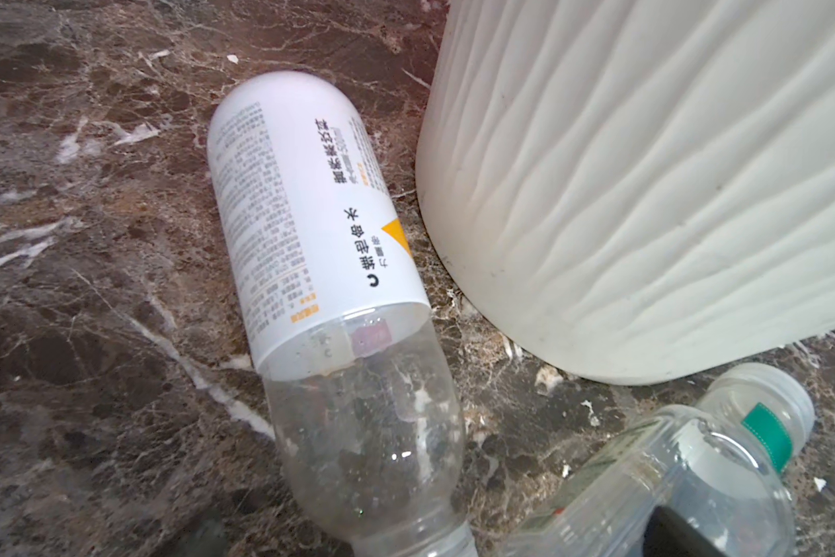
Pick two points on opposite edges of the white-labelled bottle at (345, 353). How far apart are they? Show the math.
True size ~ 5.9 cm
Edge pixels: (261, 377), (433, 329)
Size in the image = sqrt((433 - 261)**2 + (377 - 329)**2) = 179 px
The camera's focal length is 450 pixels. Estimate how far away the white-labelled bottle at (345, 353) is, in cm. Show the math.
Distance from the camera = focal length * true size / size in the image = 450 * 5.9 / 179 = 14.8 cm
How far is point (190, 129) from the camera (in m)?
0.232
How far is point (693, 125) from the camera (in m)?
0.107
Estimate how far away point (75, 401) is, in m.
0.165
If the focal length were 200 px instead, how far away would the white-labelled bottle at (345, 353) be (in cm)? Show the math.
Distance from the camera = focal length * true size / size in the image = 200 * 5.9 / 179 = 6.6 cm
